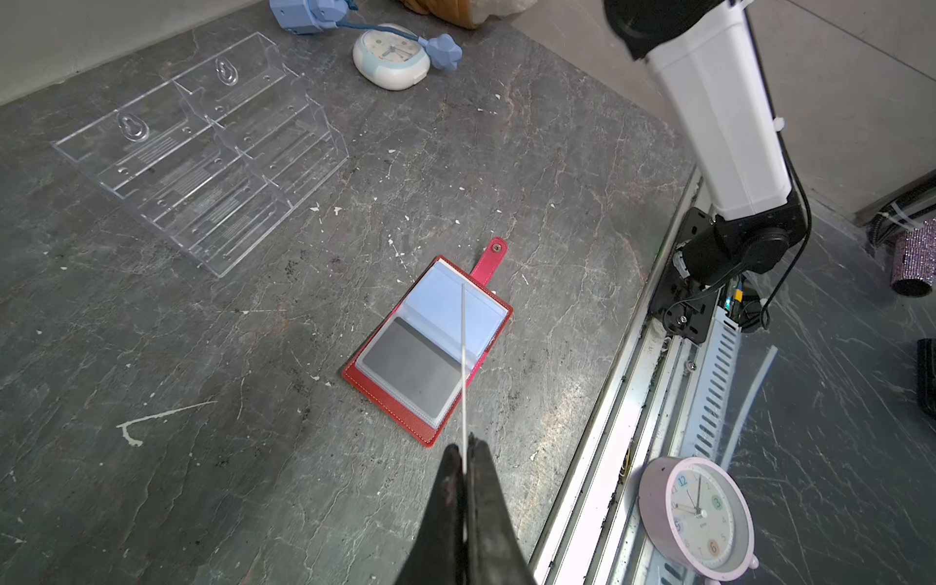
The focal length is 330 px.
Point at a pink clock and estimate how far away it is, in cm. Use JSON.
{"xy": [693, 506], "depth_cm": 29.3}
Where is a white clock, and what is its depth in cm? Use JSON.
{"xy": [391, 59], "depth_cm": 46.9}
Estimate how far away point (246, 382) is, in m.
0.293
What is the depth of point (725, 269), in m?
0.384
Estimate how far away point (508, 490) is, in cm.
29.6
